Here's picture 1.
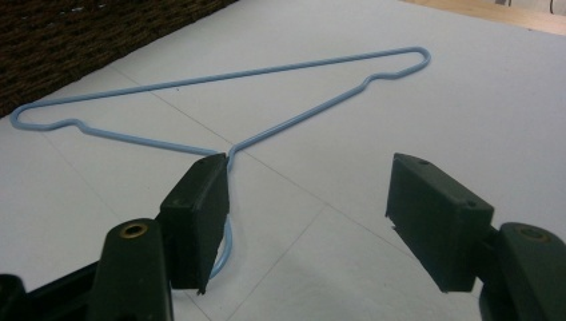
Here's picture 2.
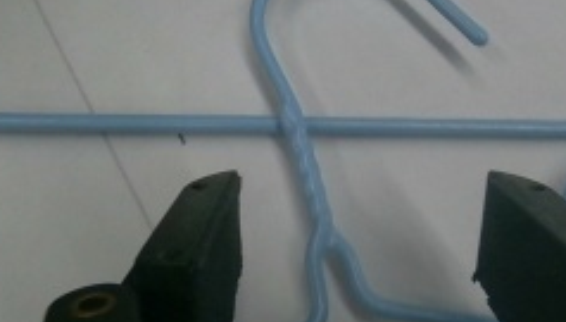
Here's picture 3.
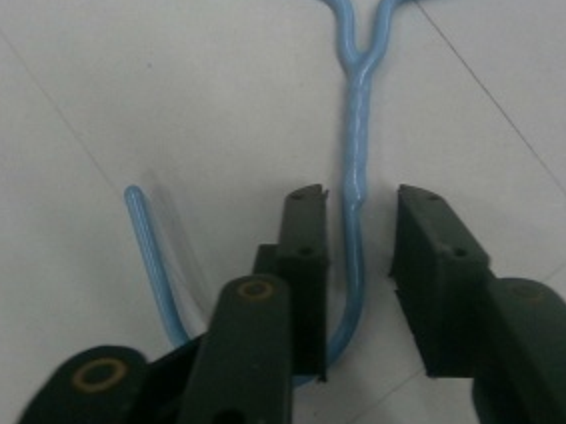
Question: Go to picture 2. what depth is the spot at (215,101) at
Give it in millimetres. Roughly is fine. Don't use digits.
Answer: One hundred forty-seven millimetres

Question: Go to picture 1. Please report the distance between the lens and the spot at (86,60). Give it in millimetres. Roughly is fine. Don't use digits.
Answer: Two hundred ninety-seven millimetres

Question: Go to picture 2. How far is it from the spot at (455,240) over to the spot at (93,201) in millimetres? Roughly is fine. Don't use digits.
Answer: Ninety-five millimetres

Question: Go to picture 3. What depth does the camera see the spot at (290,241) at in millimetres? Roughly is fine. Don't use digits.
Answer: Seventy-seven millimetres

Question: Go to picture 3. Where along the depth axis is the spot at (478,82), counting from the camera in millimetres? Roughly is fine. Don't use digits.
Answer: One hundred seven millimetres

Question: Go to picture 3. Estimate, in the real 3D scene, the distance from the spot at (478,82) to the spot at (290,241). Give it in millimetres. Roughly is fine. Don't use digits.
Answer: Sixty-nine millimetres

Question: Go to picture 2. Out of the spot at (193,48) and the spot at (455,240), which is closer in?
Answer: The spot at (455,240)

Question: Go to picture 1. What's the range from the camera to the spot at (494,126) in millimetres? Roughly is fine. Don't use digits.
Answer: Two hundred fourteen millimetres

